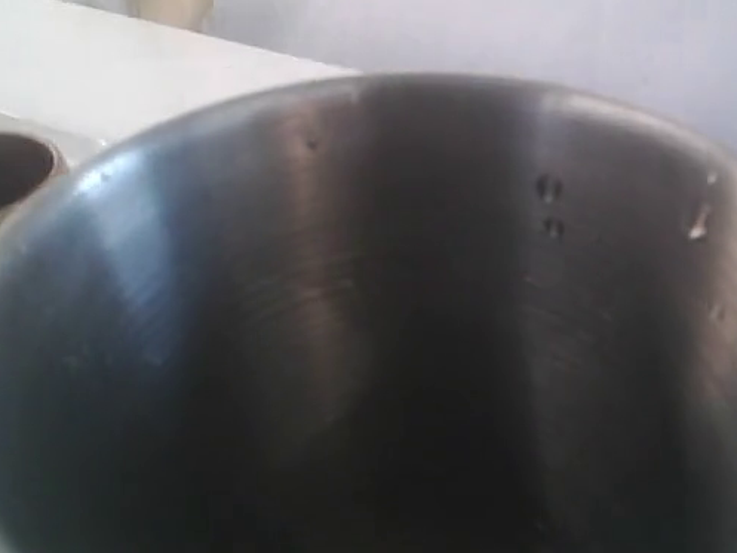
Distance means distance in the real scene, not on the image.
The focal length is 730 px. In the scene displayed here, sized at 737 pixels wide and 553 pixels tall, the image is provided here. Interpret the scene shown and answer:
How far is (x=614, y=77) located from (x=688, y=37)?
0.046 m

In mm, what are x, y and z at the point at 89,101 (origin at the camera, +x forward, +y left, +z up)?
(472, 177, 112)

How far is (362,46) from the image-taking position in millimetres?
513

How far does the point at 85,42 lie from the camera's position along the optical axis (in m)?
0.570

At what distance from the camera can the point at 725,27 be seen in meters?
0.373

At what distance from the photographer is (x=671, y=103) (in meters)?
0.408

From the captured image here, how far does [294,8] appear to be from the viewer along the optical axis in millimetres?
533

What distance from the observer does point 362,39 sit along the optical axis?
20.08 inches

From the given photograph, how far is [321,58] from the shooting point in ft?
1.773

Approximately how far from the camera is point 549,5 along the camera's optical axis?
16.52 inches

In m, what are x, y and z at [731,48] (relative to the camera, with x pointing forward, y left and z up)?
(0.376, -0.191, 0.120)

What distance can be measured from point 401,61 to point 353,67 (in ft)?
0.137

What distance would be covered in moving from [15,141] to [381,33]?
12.20 inches

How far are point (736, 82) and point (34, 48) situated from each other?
1.595 ft

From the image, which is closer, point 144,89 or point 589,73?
point 589,73

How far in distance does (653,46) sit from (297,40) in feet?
0.862

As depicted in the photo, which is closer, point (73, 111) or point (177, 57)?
point (73, 111)

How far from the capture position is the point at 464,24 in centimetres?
45.8

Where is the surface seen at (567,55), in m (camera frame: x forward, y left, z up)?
(0.429, -0.119, 0.132)

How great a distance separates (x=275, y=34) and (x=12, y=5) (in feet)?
0.897
